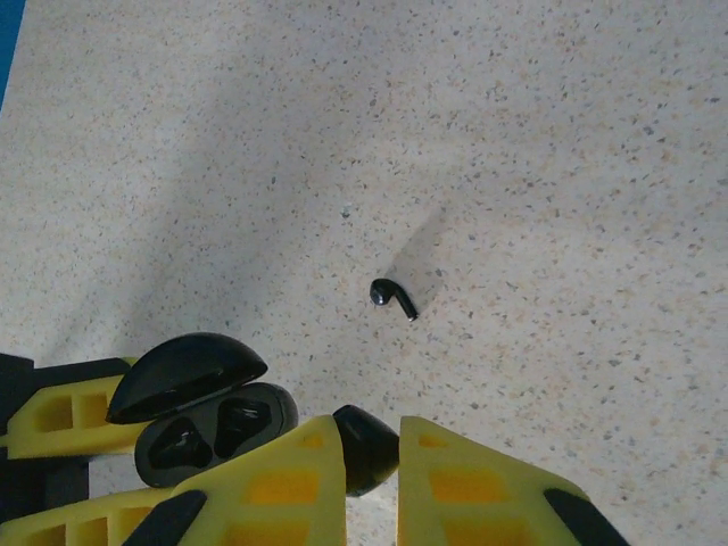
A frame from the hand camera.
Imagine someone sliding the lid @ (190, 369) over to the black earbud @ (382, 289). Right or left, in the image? right
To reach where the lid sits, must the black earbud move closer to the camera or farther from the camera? closer
